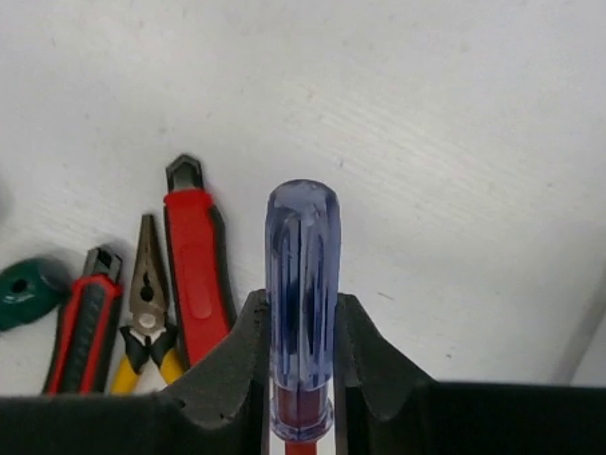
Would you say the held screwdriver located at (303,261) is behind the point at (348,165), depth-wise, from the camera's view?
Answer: No.
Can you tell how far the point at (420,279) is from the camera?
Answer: 30.9 cm.
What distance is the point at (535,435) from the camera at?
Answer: 3.2 cm.
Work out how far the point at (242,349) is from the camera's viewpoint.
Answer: 10.1 cm.
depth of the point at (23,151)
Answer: 29.8 cm.
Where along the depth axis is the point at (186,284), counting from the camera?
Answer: 29.0 cm.
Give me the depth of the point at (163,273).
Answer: 30.5 cm.
